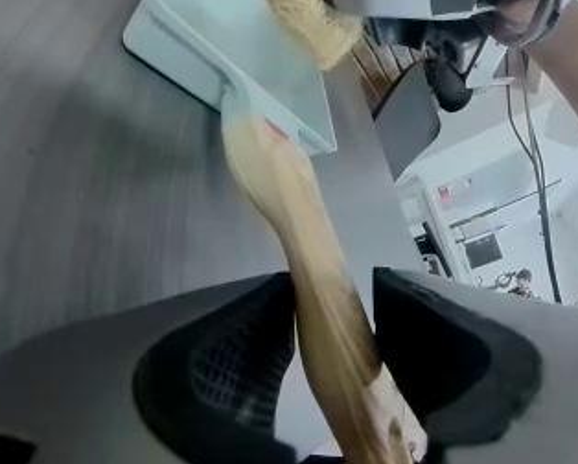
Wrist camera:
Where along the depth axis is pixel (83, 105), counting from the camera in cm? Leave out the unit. 8.3
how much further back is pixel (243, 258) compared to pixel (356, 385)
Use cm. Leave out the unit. 5.4
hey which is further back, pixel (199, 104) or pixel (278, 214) pixel (199, 104)
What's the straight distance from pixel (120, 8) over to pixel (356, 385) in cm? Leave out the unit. 18.2
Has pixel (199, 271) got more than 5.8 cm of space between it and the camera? yes
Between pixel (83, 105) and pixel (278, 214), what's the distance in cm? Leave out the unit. 8.2
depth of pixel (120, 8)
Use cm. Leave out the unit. 9.6
